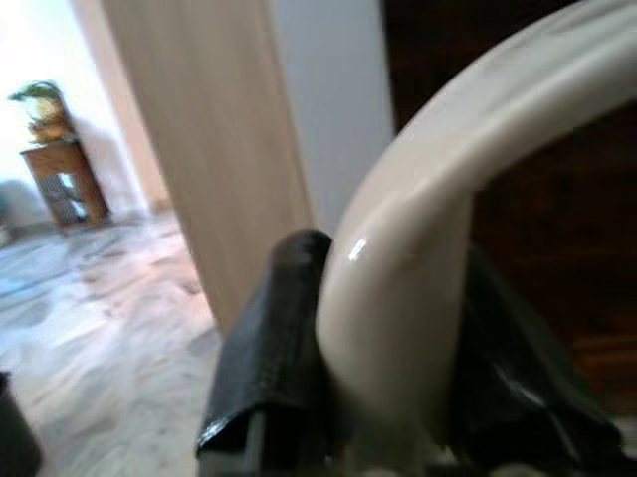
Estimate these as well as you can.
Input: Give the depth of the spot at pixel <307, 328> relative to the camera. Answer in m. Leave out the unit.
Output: 0.061
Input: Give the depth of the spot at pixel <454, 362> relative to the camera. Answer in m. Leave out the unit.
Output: 0.061
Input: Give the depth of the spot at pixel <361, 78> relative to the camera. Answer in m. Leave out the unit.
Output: 0.527
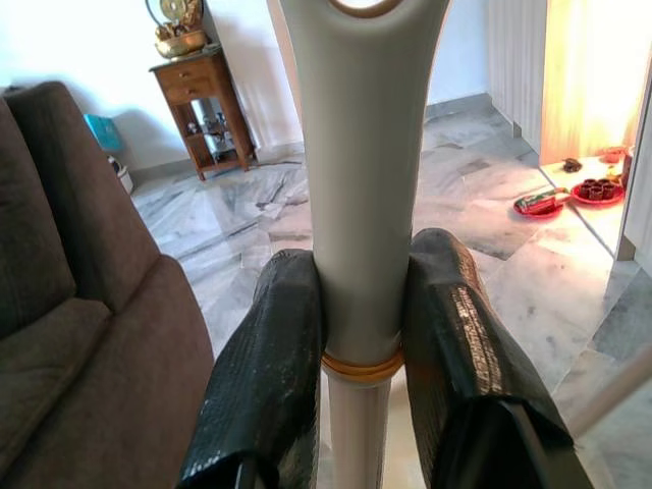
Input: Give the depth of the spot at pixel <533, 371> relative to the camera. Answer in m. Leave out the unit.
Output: 0.062
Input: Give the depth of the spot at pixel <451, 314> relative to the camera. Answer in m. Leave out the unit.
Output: 0.067
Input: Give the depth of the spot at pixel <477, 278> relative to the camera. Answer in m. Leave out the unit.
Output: 0.081
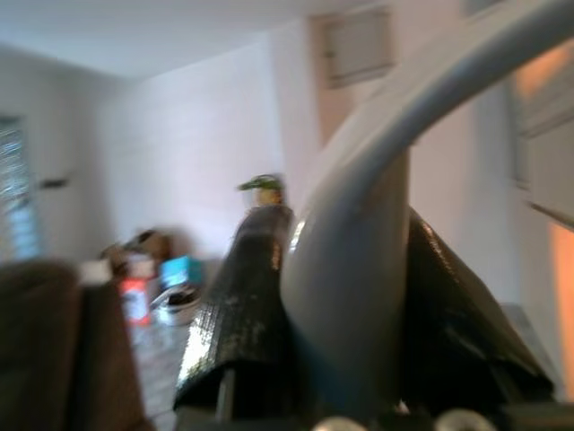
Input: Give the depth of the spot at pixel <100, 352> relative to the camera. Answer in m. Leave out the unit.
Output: 0.829
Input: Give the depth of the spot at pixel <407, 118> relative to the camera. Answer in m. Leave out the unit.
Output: 0.067
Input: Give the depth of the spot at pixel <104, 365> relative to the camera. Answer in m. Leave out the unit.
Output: 0.828
